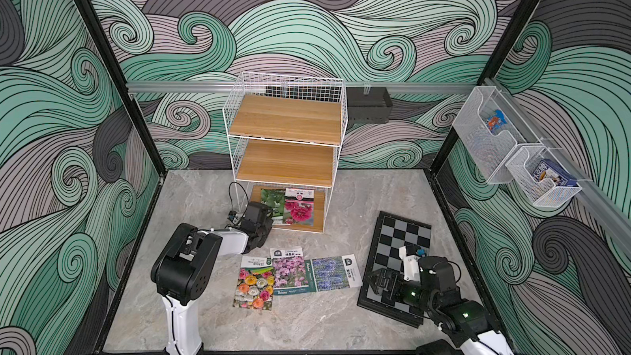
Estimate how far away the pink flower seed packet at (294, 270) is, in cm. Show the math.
Endpoints: (273, 272), (314, 268)
True size: about 13.5 cm
Apparent size = sqrt((314 - 273)^2 + (272 - 268)^2) = 41 px
Focal length: about 290 px
Distance = focal length * true size / apparent size = 290 * 13.5 / 41 = 95.5 cm
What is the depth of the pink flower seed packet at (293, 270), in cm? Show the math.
Endpoints: (291, 246), (295, 294)
True size: about 15.9 cm
Apparent size = sqrt((295 - 291)^2 + (294 - 246)^2) = 48 px
Distance = focal length * true size / apparent size = 290 * 15.9 / 48 = 96.1 cm
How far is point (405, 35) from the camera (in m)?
0.863
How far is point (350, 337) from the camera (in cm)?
81.0
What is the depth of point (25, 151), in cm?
62.5
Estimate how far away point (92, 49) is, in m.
0.842
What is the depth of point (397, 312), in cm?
82.1
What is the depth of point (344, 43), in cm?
88.0
